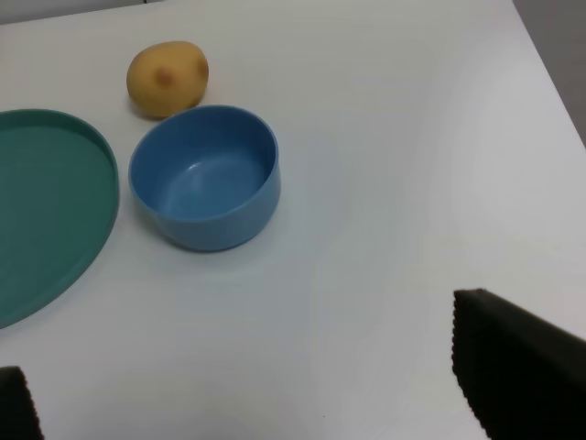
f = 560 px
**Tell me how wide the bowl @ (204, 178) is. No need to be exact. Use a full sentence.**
The real width of the bowl @ (204, 178) is roughly 11 centimeters.

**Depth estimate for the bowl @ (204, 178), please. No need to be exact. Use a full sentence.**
The estimated depth of the bowl @ (204, 178) from the camera is 48 centimeters.

